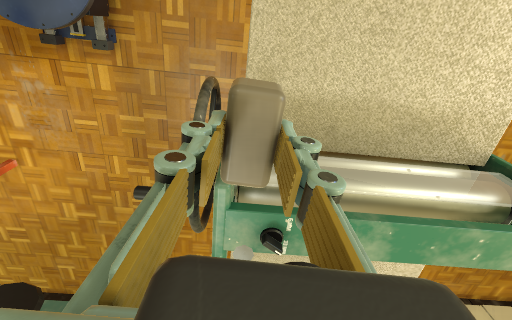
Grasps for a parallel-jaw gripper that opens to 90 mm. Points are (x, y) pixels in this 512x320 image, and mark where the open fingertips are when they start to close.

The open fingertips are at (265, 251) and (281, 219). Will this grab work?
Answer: Yes

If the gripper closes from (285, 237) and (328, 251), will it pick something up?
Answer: No

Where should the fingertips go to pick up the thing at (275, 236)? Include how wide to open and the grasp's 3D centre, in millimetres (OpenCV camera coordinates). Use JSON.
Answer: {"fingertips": [[249, 230], [294, 243]], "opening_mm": 70, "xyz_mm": [24, 110, 365]}

